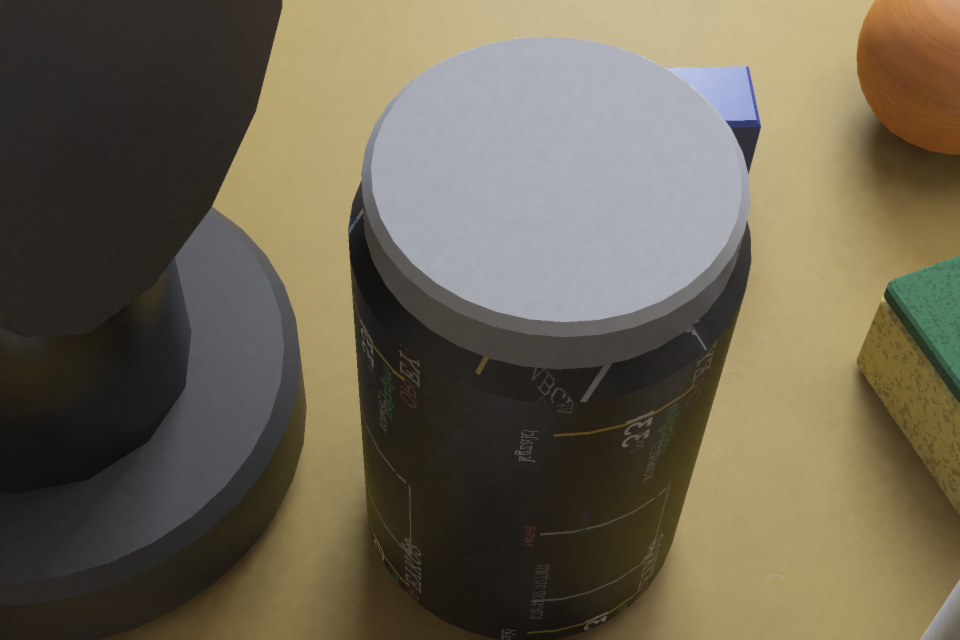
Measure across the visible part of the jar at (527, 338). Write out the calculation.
Physical size ≈ 7.9 cm
Edges: (355, 338), (731, 338)
Size in pixels = 731 - 355 = 376 px
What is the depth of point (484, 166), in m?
0.306
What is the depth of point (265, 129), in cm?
49.8
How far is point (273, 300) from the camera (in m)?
0.416
